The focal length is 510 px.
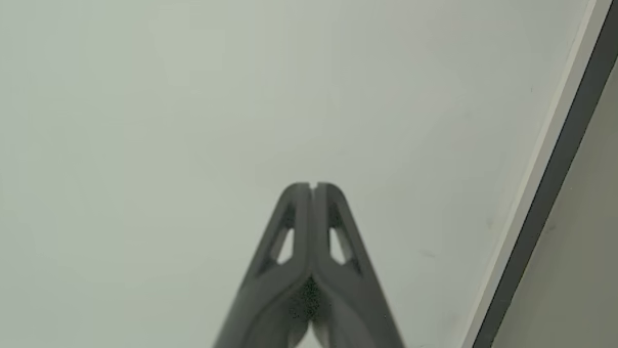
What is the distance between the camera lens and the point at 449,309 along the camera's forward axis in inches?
38.70

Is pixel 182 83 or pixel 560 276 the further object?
pixel 560 276

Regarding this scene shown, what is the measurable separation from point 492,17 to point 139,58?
1.576 feet

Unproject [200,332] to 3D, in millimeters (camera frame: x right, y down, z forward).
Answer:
(-213, 307, 978)

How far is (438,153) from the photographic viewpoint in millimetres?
781

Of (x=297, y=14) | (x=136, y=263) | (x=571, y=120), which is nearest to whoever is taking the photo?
(x=297, y=14)

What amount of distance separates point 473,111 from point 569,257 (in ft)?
0.976

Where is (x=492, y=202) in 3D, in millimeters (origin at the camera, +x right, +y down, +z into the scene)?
(310, 47, 840)

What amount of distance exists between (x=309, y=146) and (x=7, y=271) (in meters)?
0.573

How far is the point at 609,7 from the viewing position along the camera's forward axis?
2.137 ft

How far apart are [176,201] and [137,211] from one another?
0.217 ft

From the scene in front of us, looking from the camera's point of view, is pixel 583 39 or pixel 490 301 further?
pixel 490 301

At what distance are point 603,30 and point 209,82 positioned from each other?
21.64 inches

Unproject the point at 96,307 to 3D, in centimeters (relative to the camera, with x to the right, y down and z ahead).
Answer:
(-39.2, 24.6, 92.7)

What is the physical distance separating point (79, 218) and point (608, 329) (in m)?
0.824

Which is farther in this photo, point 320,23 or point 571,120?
point 571,120

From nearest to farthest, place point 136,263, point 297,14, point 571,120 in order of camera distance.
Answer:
point 297,14 → point 571,120 → point 136,263

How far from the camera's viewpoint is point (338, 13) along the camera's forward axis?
0.655m

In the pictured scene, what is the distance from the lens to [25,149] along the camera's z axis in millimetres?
742

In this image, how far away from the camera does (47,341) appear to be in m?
0.970

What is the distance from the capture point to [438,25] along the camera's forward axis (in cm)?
66.9

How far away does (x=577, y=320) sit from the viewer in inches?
30.33

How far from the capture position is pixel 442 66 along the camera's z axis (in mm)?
701
